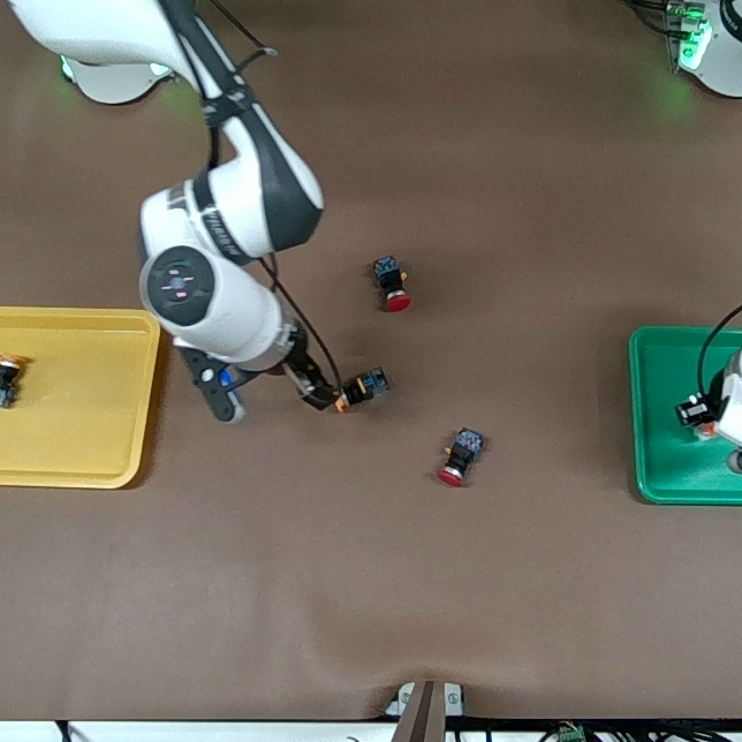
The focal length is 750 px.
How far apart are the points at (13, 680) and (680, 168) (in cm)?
121.4
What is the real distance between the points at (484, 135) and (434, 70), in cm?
15.5
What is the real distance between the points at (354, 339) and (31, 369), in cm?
48.1
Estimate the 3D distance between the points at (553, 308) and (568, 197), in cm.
19.5
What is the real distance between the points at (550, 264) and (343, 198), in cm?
34.5
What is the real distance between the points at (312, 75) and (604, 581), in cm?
92.6
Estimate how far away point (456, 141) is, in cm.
123.6
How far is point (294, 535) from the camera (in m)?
1.030
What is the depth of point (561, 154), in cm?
123.3
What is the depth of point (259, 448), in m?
1.076
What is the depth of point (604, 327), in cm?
113.1
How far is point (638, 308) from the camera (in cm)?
113.8
